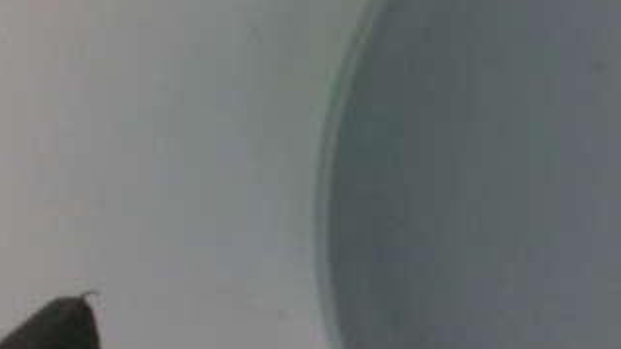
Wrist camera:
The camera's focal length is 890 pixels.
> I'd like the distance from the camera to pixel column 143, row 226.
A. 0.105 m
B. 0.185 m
B
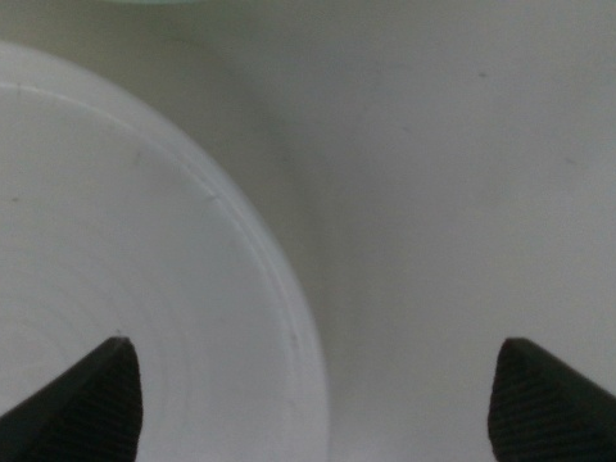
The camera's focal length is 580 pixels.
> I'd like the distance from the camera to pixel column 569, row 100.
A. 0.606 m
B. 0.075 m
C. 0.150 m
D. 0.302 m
C
